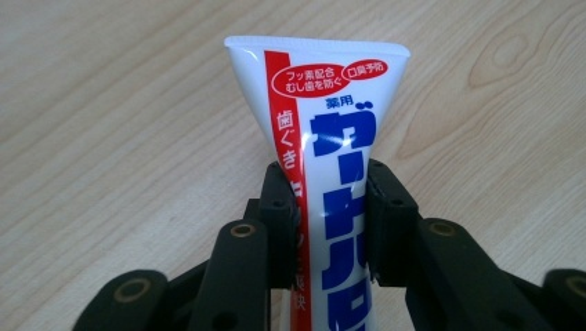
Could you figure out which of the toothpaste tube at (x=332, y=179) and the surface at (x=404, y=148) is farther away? the surface at (x=404, y=148)
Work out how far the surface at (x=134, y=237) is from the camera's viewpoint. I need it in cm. 13.6 centimetres
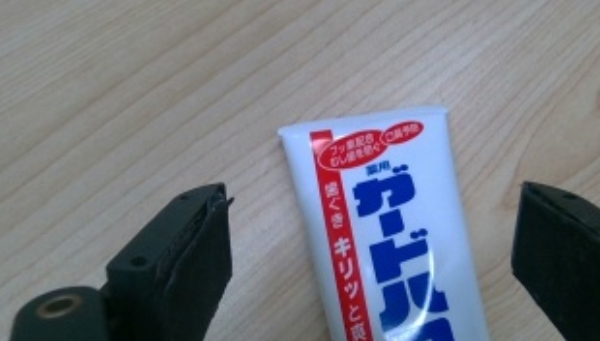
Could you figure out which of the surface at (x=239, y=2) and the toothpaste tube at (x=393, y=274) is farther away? the surface at (x=239, y=2)
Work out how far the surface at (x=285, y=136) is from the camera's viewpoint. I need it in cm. 14.7 centimetres
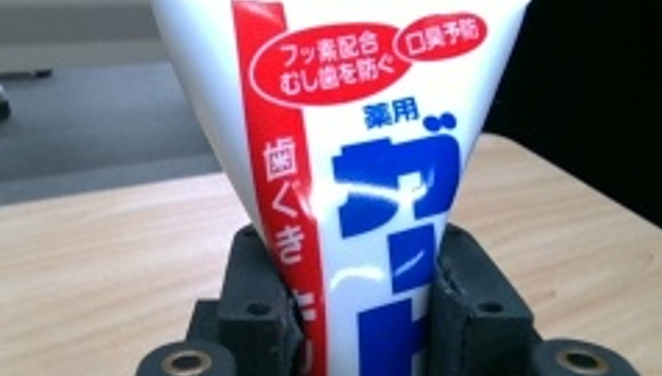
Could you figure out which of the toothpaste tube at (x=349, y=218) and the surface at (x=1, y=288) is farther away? the surface at (x=1, y=288)
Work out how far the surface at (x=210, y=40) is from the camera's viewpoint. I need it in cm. 8.0 centimetres
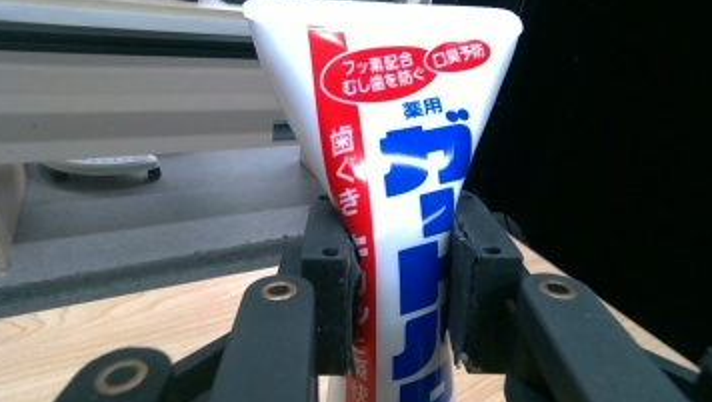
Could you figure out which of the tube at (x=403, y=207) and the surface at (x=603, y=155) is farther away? the surface at (x=603, y=155)
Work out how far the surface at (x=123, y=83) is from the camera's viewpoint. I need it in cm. 111.7 centimetres
